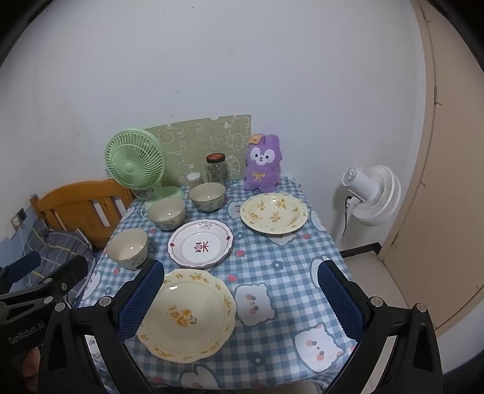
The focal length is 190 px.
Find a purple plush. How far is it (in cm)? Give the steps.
Pixel: (264, 156)
Endpoints: (246, 162), (279, 164)
Apparent size = sqrt((279 - 246)^2 + (164 - 162)^2) = 33 px
Physical size: about 12.6 cm
Distance = focal length * physical size / apparent size = 190 * 12.6 / 33 = 72.5 cm
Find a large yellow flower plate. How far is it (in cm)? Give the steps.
Pixel: (268, 212)
Endpoints: (240, 213), (307, 213)
Apparent size = 307 - 240 = 67 px
Physical size: about 20.5 cm
Distance = focal length * physical size / apparent size = 190 * 20.5 / 67 = 58.1 cm
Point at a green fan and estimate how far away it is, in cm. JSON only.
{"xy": [135, 153], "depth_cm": 47.0}
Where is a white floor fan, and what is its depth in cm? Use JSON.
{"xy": [375, 189], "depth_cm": 64.7}
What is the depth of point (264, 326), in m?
0.311
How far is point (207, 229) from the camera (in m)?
0.538
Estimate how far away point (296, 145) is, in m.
0.739
